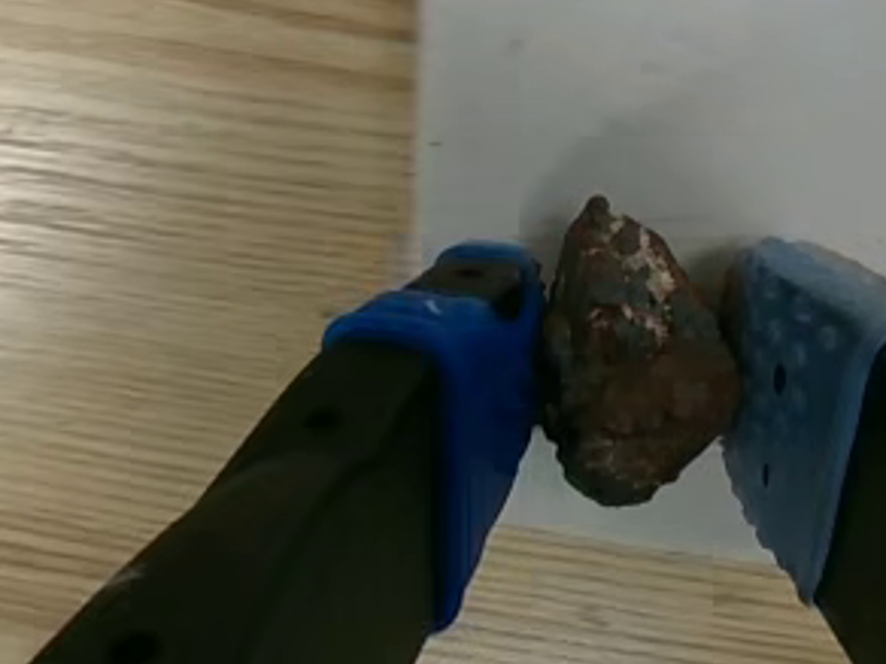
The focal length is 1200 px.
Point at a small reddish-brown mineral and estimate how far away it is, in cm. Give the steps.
Position in the image: (644, 386)
Endpoints: (544, 351), (726, 351)
Span in pixels = 726 − 544 = 182 px
Real span ≈ 2.0 cm
Distance = focal length × real span ÷ span in pixels = 1200 × 2.0 ÷ 182 = 13.2 cm
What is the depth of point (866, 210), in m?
0.111
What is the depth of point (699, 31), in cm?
10.5
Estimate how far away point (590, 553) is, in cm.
14.6
